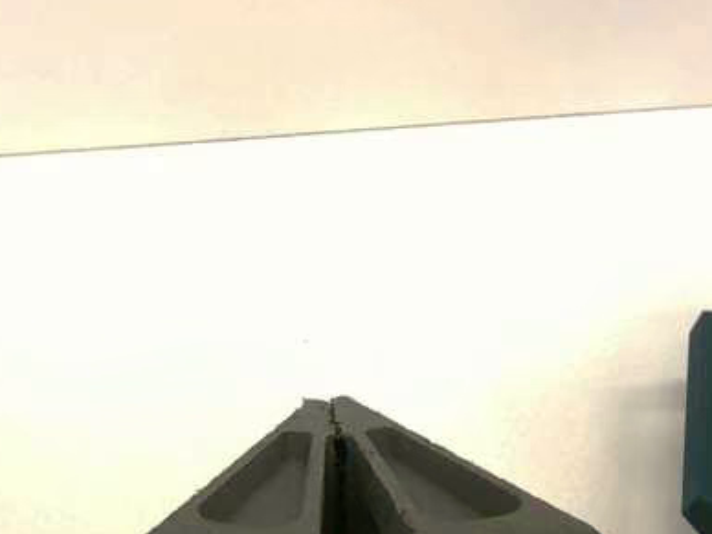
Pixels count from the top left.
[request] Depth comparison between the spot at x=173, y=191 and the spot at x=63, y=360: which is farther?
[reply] the spot at x=173, y=191
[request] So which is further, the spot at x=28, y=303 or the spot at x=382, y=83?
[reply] the spot at x=382, y=83
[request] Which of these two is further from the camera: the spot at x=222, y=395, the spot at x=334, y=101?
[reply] the spot at x=334, y=101
